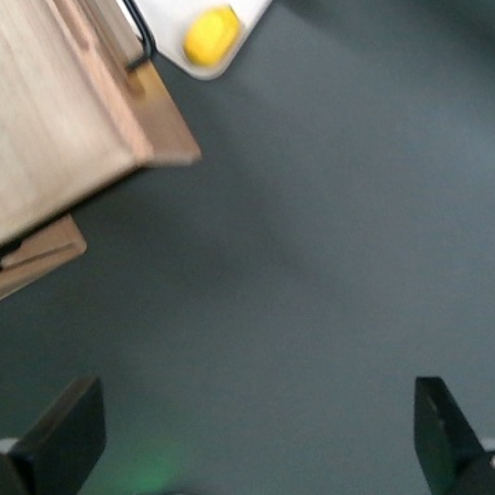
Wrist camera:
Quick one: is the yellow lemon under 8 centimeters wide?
Yes.
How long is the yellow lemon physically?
8.1 centimeters.
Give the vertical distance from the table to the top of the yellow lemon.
4.4 centimeters.
